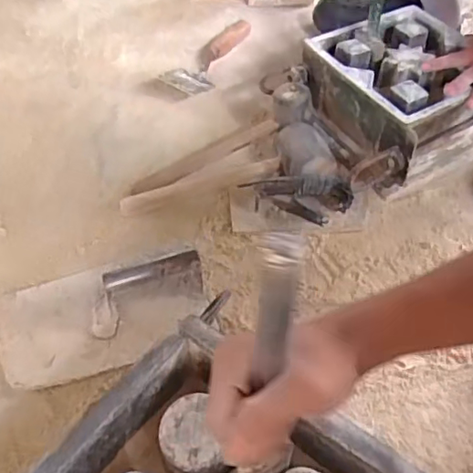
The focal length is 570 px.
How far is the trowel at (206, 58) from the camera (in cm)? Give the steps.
Edge pixels: (164, 85), (249, 23)
Physical size ≈ 18.4 cm
Apparent size = √((249 − 164)² + (85 − 23)²) = 105 px
Distance = focal length × physical size / apparent size = 570 × 18.4 / 105 = 99.9 cm
